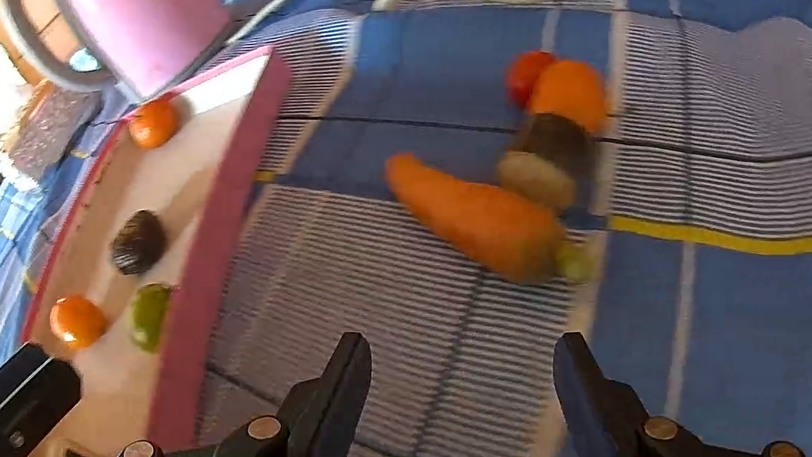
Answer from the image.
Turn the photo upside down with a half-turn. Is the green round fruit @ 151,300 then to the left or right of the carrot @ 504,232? Right
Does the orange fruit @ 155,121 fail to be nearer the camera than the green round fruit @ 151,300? Yes
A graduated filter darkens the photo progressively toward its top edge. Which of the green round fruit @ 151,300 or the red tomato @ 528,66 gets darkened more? The red tomato
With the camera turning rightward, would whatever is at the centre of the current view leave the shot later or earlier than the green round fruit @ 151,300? Later
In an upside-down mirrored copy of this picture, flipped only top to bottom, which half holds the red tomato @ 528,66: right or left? Right
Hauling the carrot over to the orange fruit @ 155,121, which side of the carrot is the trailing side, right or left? Right
